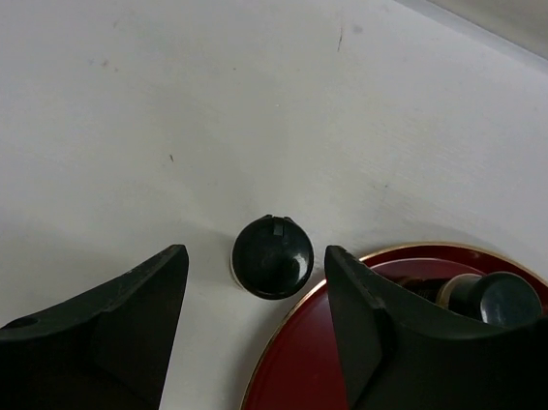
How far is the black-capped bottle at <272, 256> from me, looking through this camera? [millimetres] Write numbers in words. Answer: one hundred eighty-six millimetres
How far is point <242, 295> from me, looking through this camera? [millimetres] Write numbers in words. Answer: two hundred eighty-two millimetres
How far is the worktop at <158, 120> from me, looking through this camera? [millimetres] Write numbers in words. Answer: two hundred ninety-eight millimetres
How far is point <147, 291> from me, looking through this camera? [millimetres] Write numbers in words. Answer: one hundred three millimetres
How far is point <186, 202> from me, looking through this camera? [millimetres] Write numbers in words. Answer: two hundred eighty-nine millimetres
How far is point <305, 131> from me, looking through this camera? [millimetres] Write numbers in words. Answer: three hundred fifteen millimetres
